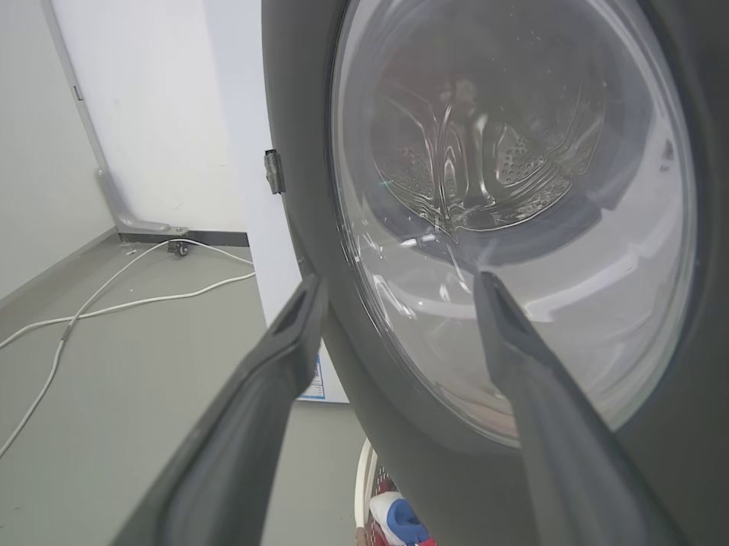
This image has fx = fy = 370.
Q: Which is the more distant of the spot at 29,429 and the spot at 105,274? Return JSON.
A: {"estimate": "spot at 105,274"}
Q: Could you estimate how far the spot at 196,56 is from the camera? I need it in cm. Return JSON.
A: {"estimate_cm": 93.0}
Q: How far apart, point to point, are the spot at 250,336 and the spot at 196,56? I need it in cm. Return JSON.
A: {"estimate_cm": 69.7}
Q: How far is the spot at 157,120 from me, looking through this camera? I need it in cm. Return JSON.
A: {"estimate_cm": 103.7}
